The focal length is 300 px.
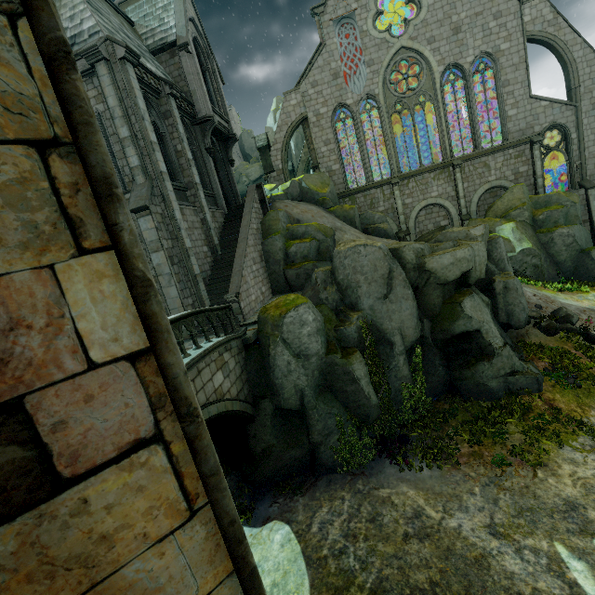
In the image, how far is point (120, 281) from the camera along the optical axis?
1335 millimetres

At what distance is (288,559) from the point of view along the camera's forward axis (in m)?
8.88

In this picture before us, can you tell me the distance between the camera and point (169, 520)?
4.79ft

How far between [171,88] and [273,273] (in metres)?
10.9

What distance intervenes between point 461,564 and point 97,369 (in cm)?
1047

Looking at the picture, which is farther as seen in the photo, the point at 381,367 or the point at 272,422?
the point at 381,367

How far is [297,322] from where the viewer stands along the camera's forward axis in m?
11.2

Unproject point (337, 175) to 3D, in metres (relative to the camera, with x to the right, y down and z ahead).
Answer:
(3.58, -10.83, 26.36)

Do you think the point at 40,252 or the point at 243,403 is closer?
the point at 40,252

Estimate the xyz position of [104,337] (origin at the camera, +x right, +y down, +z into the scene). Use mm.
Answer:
(-845, 177, 1304)

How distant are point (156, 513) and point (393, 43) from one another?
31568 millimetres

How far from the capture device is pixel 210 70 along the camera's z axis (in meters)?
20.9

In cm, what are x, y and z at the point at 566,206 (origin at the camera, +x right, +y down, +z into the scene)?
(1944, -655, 2148)

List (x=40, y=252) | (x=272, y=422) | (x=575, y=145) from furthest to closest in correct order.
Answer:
1. (x=575, y=145)
2. (x=272, y=422)
3. (x=40, y=252)

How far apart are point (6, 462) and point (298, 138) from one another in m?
49.4

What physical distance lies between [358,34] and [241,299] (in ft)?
80.3

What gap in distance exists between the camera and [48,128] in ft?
3.92

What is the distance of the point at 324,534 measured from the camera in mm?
9398

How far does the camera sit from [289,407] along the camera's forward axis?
11156 mm

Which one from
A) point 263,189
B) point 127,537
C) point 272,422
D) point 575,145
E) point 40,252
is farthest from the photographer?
point 575,145

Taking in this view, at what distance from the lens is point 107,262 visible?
1307 millimetres

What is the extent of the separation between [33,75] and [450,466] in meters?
13.4

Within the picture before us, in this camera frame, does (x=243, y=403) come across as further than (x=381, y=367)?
No
